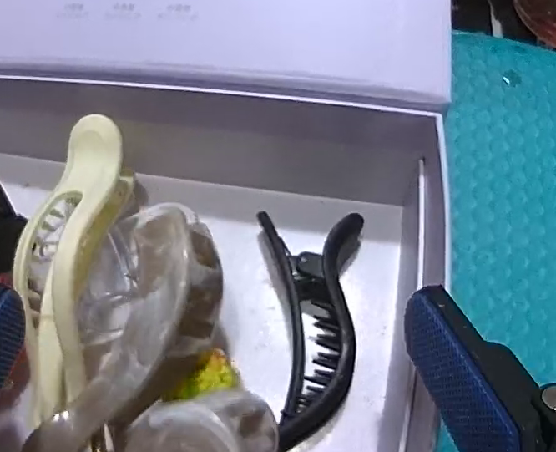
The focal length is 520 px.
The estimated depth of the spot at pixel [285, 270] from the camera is seventeen centimetres.
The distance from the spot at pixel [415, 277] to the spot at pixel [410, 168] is four centimetres.
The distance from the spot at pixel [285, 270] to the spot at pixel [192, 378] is five centimetres.
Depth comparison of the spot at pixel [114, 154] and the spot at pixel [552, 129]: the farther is the spot at pixel [552, 129].
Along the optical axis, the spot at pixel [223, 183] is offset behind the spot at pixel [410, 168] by three centimetres.
